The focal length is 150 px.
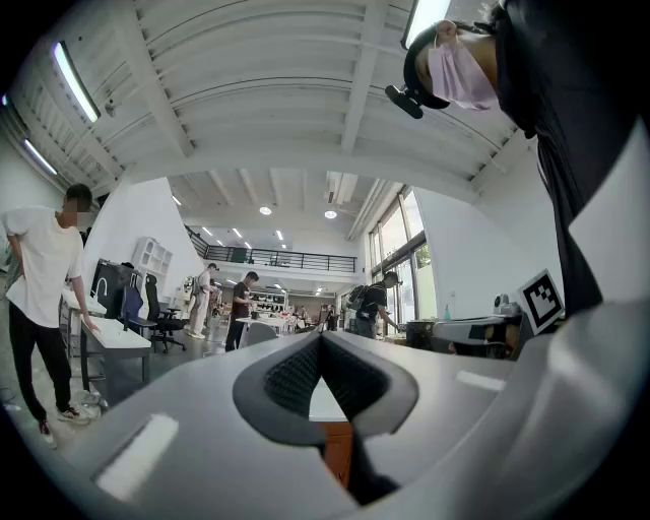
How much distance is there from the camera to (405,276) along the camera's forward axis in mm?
3970

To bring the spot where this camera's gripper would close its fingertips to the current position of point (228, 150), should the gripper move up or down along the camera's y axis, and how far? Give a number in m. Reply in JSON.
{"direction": "up", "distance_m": 1.235}

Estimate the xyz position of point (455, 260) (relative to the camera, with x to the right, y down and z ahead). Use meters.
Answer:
(2.230, 0.067, 2.061)

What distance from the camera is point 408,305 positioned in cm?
362.8

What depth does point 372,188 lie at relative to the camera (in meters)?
4.80

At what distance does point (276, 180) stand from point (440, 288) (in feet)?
22.53

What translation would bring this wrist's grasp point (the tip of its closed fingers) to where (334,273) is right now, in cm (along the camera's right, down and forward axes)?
(60.2, 74.5, 690.2)

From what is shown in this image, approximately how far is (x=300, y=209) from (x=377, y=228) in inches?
157.49

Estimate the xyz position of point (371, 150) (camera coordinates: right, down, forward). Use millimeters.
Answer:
(544, -1159, 1431)

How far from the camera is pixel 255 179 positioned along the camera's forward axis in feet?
20.60

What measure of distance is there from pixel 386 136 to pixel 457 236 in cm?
198.0

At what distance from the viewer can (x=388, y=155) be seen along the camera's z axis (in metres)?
1.44

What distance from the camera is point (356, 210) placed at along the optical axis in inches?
256.76

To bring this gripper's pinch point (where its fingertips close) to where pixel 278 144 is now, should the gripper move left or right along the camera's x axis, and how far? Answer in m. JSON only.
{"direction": "left", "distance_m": 0.465}

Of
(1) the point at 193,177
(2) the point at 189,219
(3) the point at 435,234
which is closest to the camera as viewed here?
(3) the point at 435,234

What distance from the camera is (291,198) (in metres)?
7.25

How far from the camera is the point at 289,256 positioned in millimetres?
7214

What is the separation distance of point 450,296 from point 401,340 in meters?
1.19

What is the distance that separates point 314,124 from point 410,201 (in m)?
3.79

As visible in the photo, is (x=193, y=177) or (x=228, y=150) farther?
(x=193, y=177)

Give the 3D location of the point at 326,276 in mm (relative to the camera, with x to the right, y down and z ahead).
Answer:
(231, 933, 6960)

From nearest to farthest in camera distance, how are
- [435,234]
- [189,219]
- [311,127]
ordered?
[311,127]
[435,234]
[189,219]

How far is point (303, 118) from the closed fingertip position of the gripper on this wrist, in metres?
1.81

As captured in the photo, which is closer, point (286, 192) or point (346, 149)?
point (346, 149)

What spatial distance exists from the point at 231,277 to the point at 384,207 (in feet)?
24.42

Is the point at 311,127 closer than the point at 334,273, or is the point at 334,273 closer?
the point at 311,127

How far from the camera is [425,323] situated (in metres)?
1.59
